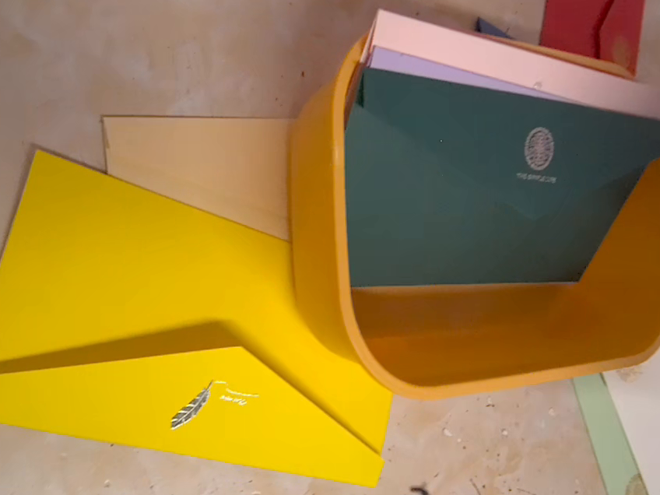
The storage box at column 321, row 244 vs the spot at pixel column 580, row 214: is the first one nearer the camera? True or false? true
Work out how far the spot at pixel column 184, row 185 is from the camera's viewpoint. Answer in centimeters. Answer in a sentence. In camera coordinates, the spot at pixel column 184, row 185 has a depth of 25.6 cm.
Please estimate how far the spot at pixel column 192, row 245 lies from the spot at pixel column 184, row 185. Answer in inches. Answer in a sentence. A string stretched from the spot at pixel column 192, row 245 to the spot at pixel column 184, row 185 would measure 1.1 in.
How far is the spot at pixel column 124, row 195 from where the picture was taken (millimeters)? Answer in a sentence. The estimated depth of the spot at pixel column 124, row 195 from the camera is 238 mm.
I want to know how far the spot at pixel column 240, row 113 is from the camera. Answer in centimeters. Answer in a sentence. The camera is separated from the spot at pixel column 240, row 113 by 27.4 cm.
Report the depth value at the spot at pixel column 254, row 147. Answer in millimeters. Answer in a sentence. Looking through the camera, the spot at pixel column 254, row 147 is about 278 mm away.
